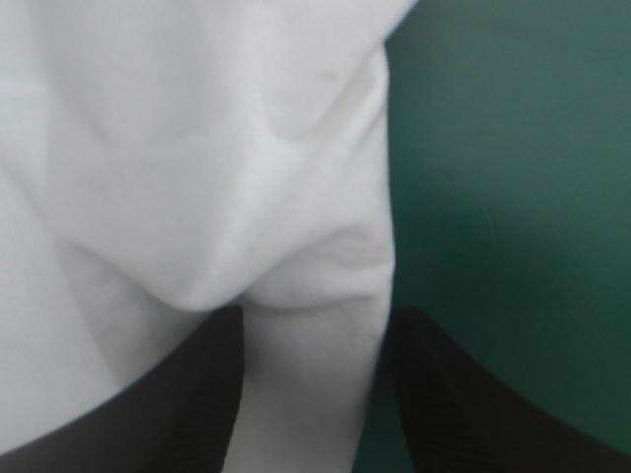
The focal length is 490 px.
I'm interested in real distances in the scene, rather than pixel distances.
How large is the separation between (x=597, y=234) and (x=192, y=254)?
92mm

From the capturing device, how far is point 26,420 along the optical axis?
0.448 feet

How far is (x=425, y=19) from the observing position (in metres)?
0.101

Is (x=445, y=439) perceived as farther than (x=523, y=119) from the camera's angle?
No

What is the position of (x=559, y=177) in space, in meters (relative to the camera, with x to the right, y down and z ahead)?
(0.054, -0.008, 0.108)

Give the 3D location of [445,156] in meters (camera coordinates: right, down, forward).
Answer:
(0.029, -0.013, 0.109)

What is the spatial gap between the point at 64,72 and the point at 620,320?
139 millimetres

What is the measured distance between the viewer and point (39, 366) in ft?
0.430

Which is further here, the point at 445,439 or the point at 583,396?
the point at 583,396

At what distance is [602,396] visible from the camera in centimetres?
12.2

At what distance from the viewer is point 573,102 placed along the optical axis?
0.338ft

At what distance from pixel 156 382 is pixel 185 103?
0.058 metres

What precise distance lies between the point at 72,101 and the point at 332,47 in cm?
5.9

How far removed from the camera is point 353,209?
108 mm

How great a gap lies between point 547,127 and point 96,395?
5.13 inches

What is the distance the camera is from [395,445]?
5.18 inches

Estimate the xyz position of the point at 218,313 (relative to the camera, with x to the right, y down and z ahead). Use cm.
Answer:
(-2.2, 2.3, 11.2)

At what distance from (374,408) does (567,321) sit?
0.174 feet

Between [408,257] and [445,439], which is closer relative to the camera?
[445,439]

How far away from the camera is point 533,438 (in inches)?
2.67

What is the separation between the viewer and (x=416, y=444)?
0.103 meters
